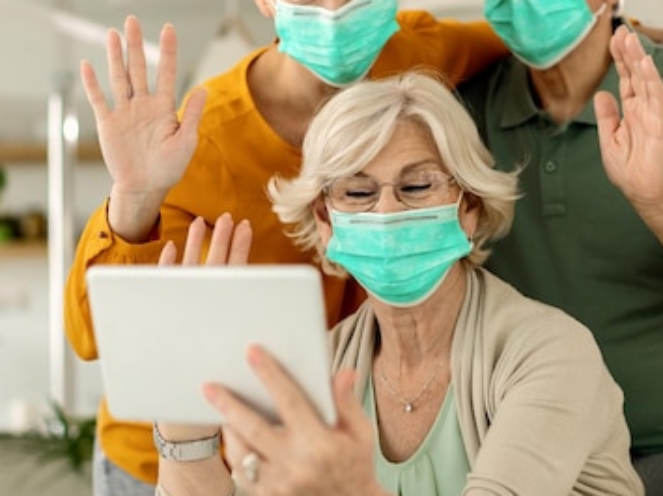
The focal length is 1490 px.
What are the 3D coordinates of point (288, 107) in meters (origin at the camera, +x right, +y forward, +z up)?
(-0.06, 2.13, 0.20)

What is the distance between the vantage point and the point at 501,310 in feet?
5.79

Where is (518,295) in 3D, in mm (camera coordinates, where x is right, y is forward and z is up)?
(227, 1823, -58)

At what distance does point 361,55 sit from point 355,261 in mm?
385

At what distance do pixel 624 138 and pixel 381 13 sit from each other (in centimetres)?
40

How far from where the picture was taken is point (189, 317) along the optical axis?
1.18 metres

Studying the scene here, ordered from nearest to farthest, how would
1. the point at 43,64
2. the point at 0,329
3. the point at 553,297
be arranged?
the point at 553,297
the point at 43,64
the point at 0,329

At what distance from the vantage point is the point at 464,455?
1.71m

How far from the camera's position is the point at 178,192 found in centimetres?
205

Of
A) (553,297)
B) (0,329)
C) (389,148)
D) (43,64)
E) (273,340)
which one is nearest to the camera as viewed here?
(273,340)

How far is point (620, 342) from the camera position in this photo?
206 centimetres

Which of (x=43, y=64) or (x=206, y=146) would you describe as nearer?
(x=206, y=146)

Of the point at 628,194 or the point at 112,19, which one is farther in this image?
the point at 112,19

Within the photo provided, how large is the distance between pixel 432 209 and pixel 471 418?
9.6 inches

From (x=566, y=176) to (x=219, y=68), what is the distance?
2.34m

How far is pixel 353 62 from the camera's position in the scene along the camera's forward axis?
2.01 m

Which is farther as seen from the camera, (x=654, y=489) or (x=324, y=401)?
(x=654, y=489)

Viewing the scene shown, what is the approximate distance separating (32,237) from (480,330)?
17.1ft

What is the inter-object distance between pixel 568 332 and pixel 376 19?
21.4 inches

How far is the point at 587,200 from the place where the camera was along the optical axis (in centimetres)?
209

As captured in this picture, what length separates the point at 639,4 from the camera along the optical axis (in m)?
6.17

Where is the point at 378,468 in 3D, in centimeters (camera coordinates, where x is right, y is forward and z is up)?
(5, 175, -26)

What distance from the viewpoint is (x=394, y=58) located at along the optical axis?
2.16m
